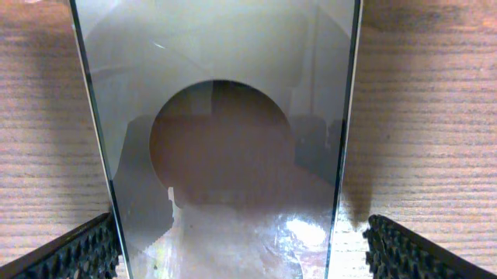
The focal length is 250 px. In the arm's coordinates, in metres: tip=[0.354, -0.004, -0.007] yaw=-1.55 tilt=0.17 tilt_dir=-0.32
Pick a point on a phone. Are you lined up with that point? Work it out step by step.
Phone: pixel (220, 74)
Spot straight below the gripper: (247, 228)
Offset right in the image ≈ -0.008 m
Offset up in the image ≈ 0.056 m
Image right, in the arm's axes = (cos(yaw), sin(yaw)) = (cos(-1.55), sin(-1.55)) = (0.021, -1.000)
Image up, in the arm's axes = (-sin(yaw), cos(yaw)) = (1.000, 0.021)
Move = offset right · image right + offset up · image up = -0.008 · (0.021, -1.000) + 0.056 · (1.000, 0.021) = (0.056, 0.009) m
Target = tip + move = (0.354, -0.004) + (0.056, 0.009) = (0.410, 0.005) m
Length of the move = √(0.056² + 0.009²) = 0.057 m
Lined up (within 0.02 m)? 0.057 ≥ 0.02, so no
